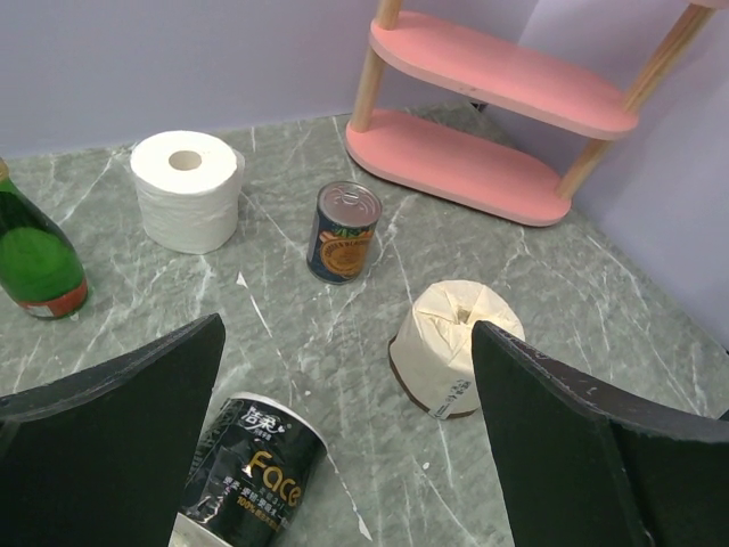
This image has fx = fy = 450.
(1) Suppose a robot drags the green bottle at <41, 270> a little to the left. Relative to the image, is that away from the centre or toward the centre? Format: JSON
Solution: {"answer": "away from the centre"}
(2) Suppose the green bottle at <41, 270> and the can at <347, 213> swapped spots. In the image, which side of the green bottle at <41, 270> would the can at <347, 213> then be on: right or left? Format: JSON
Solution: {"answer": "left"}
